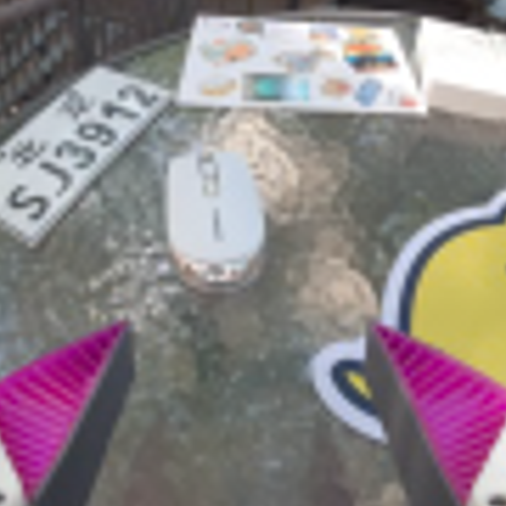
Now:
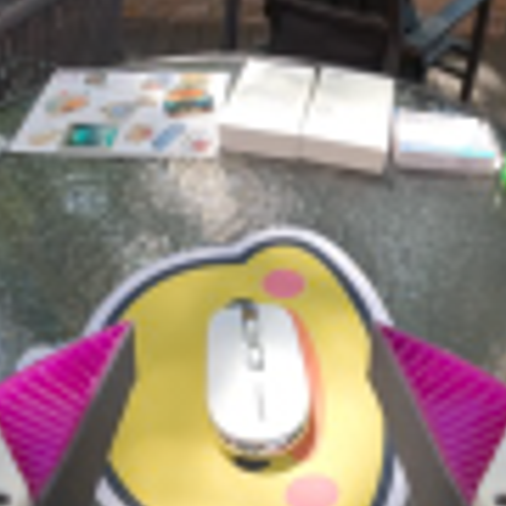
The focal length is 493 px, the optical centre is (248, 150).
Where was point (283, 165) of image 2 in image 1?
[485, 126]
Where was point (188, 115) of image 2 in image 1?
[376, 70]
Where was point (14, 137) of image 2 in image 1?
[177, 88]
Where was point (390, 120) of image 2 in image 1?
out of view
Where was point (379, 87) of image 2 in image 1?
out of view
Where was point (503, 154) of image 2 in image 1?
out of view
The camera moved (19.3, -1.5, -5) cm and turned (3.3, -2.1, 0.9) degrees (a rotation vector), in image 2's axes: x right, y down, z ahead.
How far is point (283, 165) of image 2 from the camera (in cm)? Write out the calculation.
In image 1: (485, 126)
Lens distortion: too large to triangulate
Depth by eye ~ 43.3 cm
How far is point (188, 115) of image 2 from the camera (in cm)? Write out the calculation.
In image 1: (376, 70)
Lens distortion: small
Without the rotation = (376, 70) rotated by (-3.3, 2.1, -0.9) degrees = (393, 96)
Disparity in x = 393 - 188 = 205 px
Pixels from centre = 393 - 248 = 145 px
Depth = (focal length * move right - pixels from centre * move ahead) / disparity = (493 * 19.3 - 145 * (-5)) / 205 = (9514.9 - (-725)) / 205 = 10239.9 / 205 = 50.0 cm
